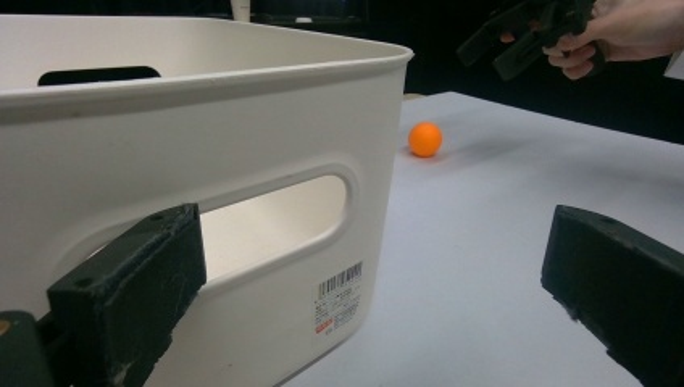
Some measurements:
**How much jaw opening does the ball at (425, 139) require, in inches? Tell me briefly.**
To fit around the ball at (425, 139), the fingers should spread 1.6in.

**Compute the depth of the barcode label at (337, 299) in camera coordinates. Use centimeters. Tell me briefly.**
The camera sees the barcode label at (337, 299) at a depth of 17.7cm.

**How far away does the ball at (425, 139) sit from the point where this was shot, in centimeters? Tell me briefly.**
The z-distance from the camera to the ball at (425, 139) is 41.3cm.

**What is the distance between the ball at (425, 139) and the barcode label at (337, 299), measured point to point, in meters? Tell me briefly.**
Between the ball at (425, 139) and the barcode label at (337, 299), the distance is 0.281m.

